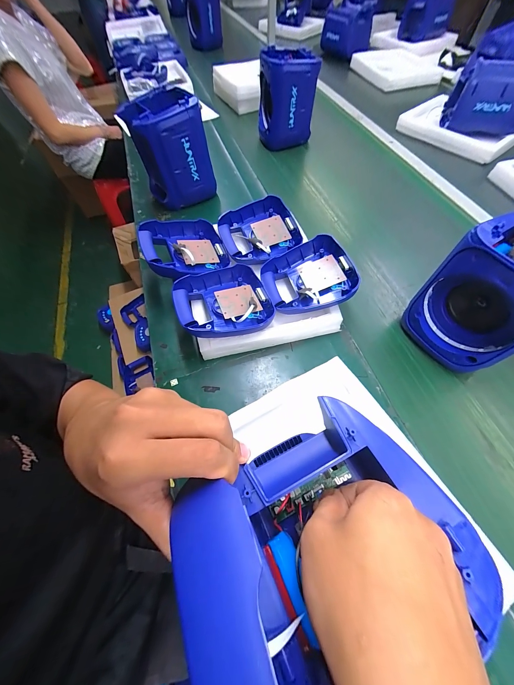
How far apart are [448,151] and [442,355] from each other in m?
0.89

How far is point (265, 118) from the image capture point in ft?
2.92

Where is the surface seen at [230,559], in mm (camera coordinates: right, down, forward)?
(-14, 111, 127)

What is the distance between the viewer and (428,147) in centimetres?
91.7

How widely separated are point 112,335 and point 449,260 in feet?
4.70

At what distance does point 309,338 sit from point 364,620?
432 millimetres

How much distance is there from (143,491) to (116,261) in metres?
1.94

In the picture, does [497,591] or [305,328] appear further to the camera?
[305,328]

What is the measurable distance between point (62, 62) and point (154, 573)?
1.85 m

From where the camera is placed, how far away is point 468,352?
439mm

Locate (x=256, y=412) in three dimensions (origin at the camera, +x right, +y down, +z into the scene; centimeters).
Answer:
(-0.1, 11.7, 41.0)

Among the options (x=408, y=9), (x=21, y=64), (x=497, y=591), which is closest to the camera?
(x=497, y=591)

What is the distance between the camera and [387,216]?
0.90 metres

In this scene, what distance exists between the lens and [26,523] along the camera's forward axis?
0.719 ft

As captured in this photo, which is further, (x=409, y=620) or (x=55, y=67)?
(x=55, y=67)

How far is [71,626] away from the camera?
0.23 meters

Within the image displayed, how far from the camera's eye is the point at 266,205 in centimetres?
62.3

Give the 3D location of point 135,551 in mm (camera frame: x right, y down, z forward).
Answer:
(-176, 303, 359)

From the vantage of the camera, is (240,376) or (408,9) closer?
(240,376)

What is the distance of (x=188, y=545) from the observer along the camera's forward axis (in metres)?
0.14

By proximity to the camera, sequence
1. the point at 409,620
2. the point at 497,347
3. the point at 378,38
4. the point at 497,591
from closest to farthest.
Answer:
the point at 409,620
the point at 497,591
the point at 497,347
the point at 378,38

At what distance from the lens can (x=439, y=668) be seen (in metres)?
0.09

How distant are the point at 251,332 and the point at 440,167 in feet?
3.31
